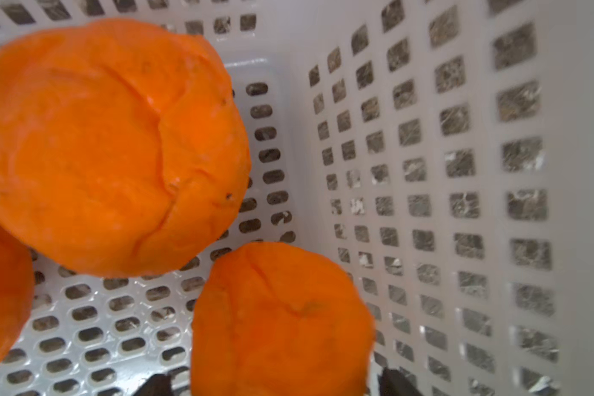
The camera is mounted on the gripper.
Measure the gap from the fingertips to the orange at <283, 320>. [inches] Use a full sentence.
The gap between the jaw tips and the orange at <283, 320> is about 1.0 inches.
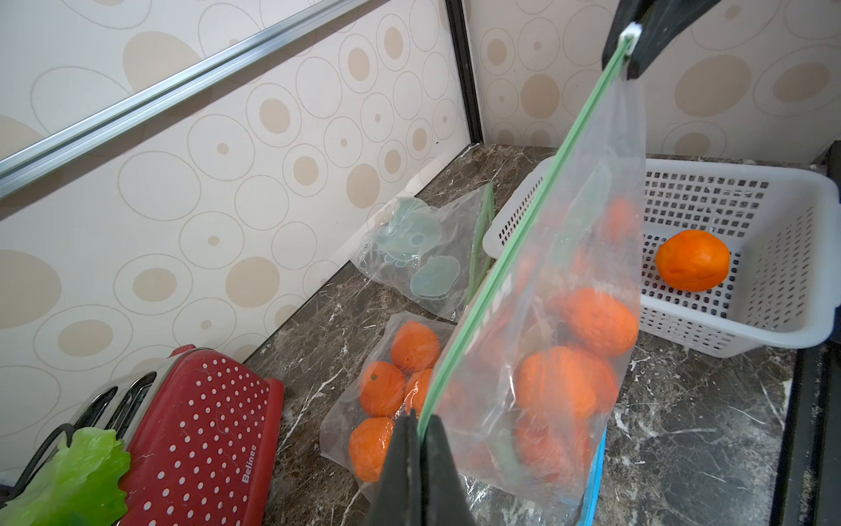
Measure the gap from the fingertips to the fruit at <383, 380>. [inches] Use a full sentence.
The gap between the jaw tips and the fruit at <383, 380> is about 13.0 inches.
